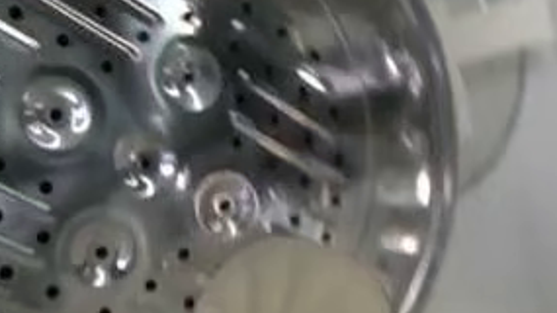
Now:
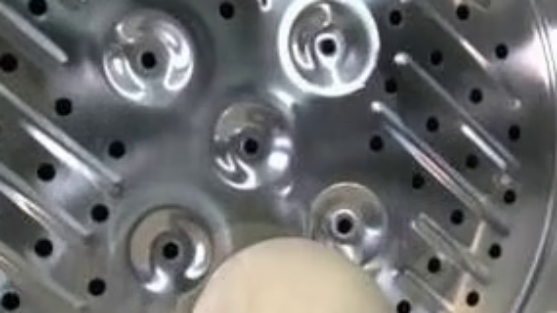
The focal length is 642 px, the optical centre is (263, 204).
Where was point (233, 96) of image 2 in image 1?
[124, 129]
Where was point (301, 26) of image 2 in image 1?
[166, 66]
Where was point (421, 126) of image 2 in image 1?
[267, 122]
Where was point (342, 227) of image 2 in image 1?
[223, 208]
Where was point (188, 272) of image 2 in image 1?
[118, 265]
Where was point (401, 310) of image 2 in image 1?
hidden
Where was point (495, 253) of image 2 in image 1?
[336, 203]
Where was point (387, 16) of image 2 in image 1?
[228, 46]
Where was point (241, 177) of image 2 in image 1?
[143, 187]
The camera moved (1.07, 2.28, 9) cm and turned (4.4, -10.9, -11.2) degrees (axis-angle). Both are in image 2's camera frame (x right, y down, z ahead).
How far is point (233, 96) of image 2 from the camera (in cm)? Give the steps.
Same point in image 1: (124, 129)
Lens distortion: small
Corrected for the turn = (124, 129) rotated by (-4.4, 10.9, 11.2) degrees = (260, 166)
Disparity in y = 166 - 96 = 70 px
Pixels from centre = 166 - 204 = -38 px
Depth = (focal length · move down - pixels from centre · move ahead) / disparity = (642 · 2.28 - (-38) · 9) / 70 = (1463.76 - (-342)) / 70 = 1805.76 / 70 = 25.8 cm
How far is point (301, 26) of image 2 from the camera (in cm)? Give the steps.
Same point in image 1: (166, 66)
Lens distortion: small
Corrected for the turn = (166, 66) rotated by (-4.4, 10.9, 11.2) degrees = (312, 113)
Disparity in y = 113 - 26 = 87 px
Pixels from centre = 113 - 204 = -91 px
Depth = (focal length · move down - pixels from centre · move ahead) / disparity = (642 · 2.28 - (-91) · 9) / 87 = (1463.76 - (-819)) / 87 = 2282.76 / 87 = 26.2 cm
